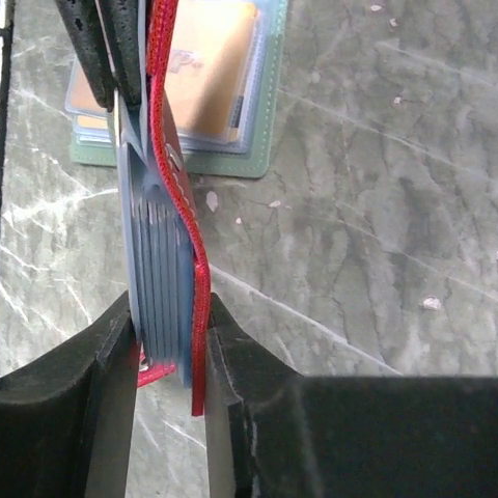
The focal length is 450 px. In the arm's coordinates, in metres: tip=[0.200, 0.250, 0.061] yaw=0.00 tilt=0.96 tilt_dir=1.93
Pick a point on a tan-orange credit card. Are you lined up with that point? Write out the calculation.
Tan-orange credit card: pixel (211, 46)
Spot straight below the gripper: (231, 290)
Offset right in the picture ~ -0.004 m
Offset up in the picture ~ 0.103 m
Picture right, in the arm's axes = (cos(yaw), sin(yaw)) = (cos(0.00), sin(0.00)) = (1.000, 0.000)
Picture up, in the arm's axes = (-sin(yaw), cos(yaw)) = (0.000, 1.000)
Move = offset right * picture right + offset up * picture up = -0.004 * (1.000, 0.000) + 0.103 * (0.000, 1.000) = (-0.004, 0.103) m
New position = tip + move = (0.200, 0.250) + (-0.004, 0.103) = (0.196, 0.353) m
Distance to move = sqrt((-0.004)**2 + 0.103**2) = 0.103 m
Lined up (within 0.02 m)? 0.103 >= 0.02, so no
